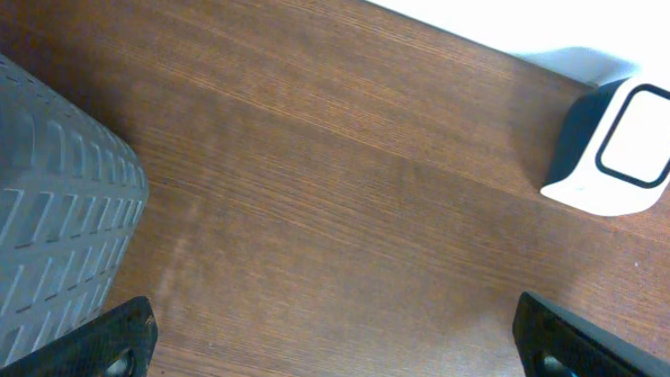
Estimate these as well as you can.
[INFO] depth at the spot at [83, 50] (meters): 0.359
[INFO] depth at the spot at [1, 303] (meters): 0.164
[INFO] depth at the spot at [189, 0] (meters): 0.374
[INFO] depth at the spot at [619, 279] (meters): 0.402
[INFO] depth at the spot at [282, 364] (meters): 0.359
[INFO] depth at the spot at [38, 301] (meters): 0.195
